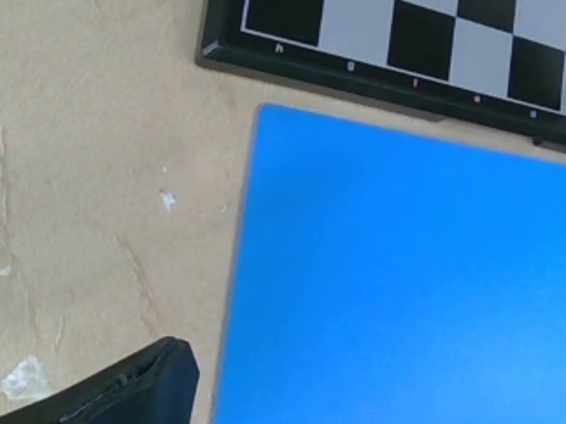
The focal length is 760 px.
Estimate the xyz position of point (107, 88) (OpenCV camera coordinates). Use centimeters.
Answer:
(-6.6, -4.8, 31.7)

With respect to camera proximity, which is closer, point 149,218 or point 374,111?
point 149,218

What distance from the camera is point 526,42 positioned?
35.2 cm

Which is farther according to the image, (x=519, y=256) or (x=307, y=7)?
(x=519, y=256)

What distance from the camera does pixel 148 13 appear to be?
0.32 metres

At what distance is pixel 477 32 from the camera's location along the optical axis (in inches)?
13.58

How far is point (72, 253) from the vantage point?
1.013 feet

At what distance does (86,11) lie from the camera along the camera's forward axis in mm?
317

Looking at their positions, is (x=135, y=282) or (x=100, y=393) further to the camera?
(x=135, y=282)

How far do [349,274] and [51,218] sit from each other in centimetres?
12.0

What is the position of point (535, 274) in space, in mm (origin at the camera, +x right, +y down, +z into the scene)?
(123, 30, 354)

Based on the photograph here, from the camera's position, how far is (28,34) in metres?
0.31

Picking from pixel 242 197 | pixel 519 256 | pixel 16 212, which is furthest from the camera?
pixel 519 256

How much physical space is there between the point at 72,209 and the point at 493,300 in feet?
0.61

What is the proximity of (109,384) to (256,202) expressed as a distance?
0.21 meters

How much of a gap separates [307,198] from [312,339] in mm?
60

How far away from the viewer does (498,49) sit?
34.8 cm

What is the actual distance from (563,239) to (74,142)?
0.740 feet

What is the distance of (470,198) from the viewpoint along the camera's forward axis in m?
0.35

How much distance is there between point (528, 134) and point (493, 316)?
0.295 ft

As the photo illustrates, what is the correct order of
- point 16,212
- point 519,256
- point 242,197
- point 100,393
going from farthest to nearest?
point 519,256 > point 242,197 > point 16,212 > point 100,393

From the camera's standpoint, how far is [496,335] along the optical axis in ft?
1.14

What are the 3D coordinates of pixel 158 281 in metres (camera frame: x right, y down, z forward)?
(-0.048, 0.028, 0.316)
